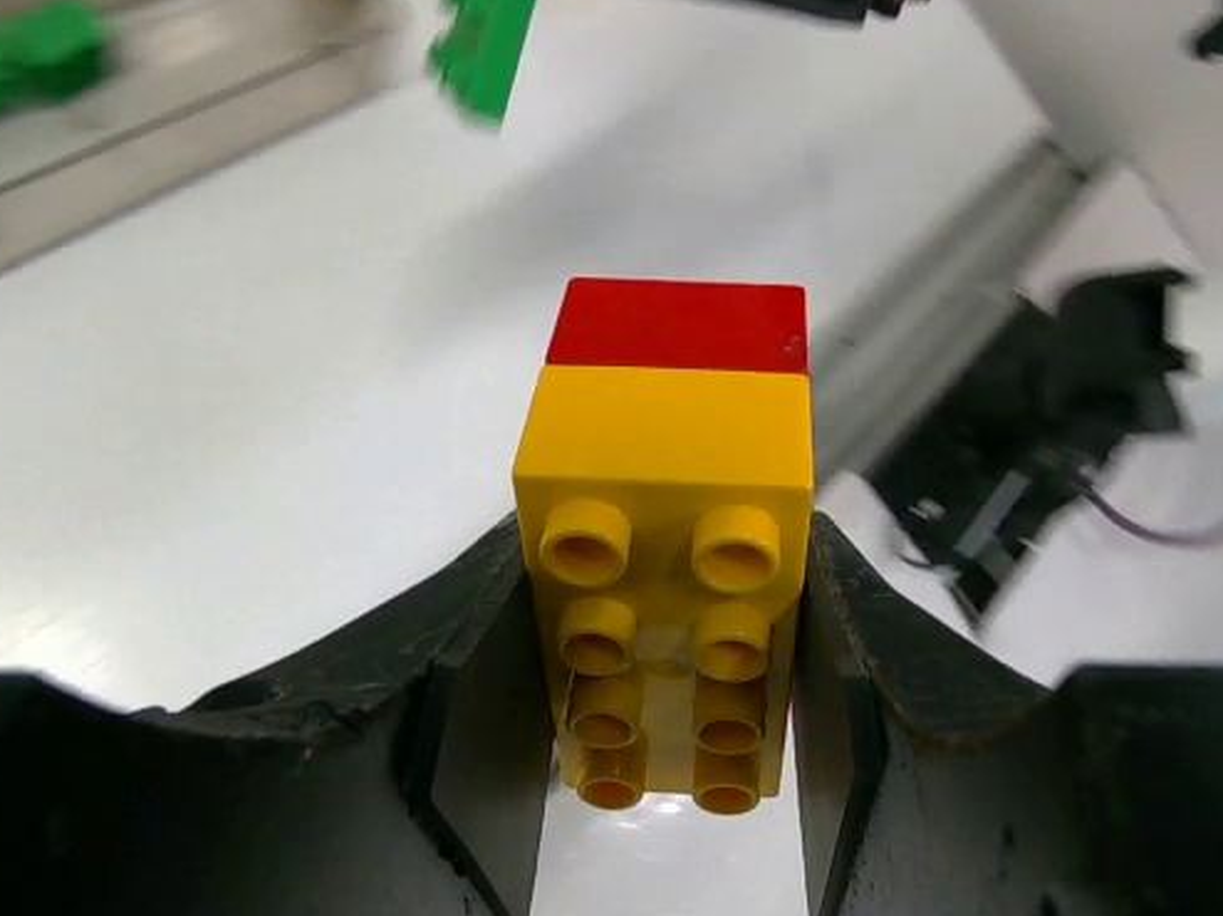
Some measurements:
1. How much jaw opening does the small green plastic brick at (58, 45) require, in centimetres? Reply in plain English.
Width-wise, the small green plastic brick at (58, 45) comes in at 3.4 centimeters.
2. At what distance from the camera does the small green plastic brick at (58, 45) appear, in centimetres? Reply in plain English.
The small green plastic brick at (58, 45) is at a depth of 36.4 centimeters.
